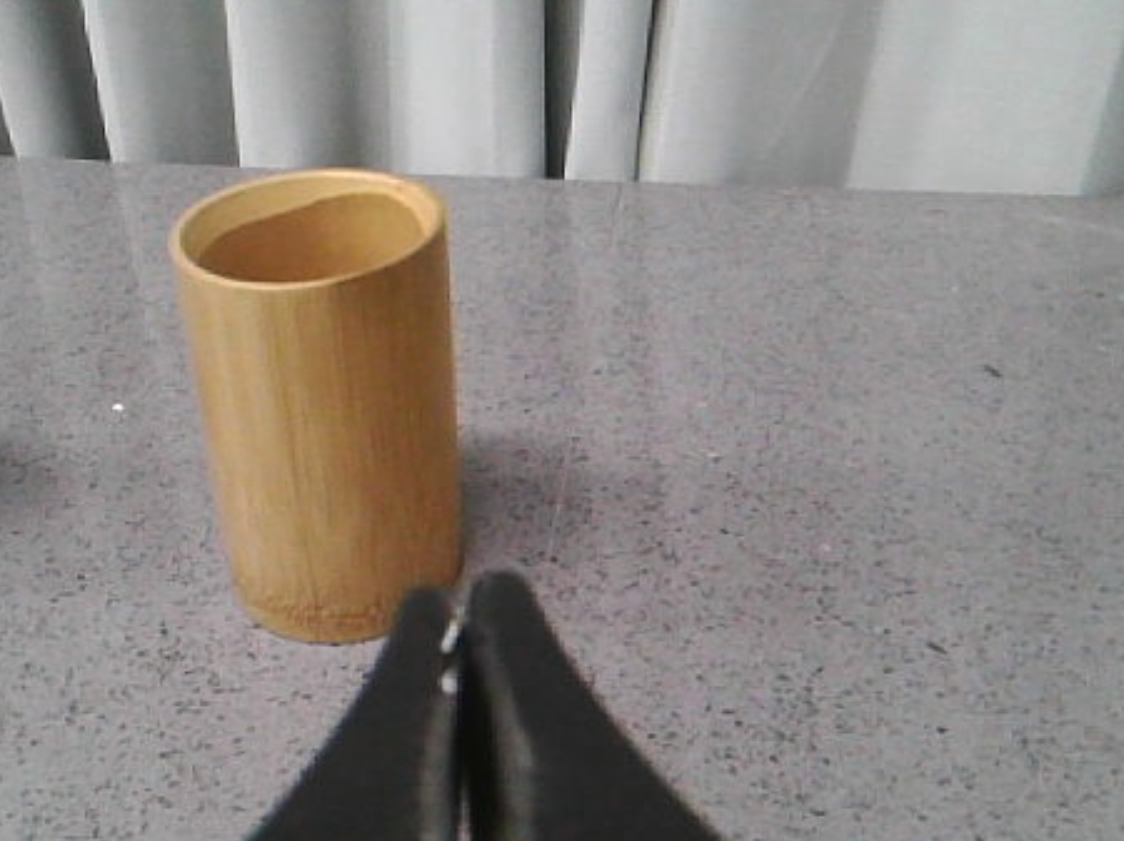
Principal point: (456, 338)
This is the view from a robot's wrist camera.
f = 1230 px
Question: What are the coordinates, in centimetres, of the yellow bamboo cylinder in a camera-centered frame with axes x right, y up, z forward?
Answer: (-4.0, -4.8, 35.5)

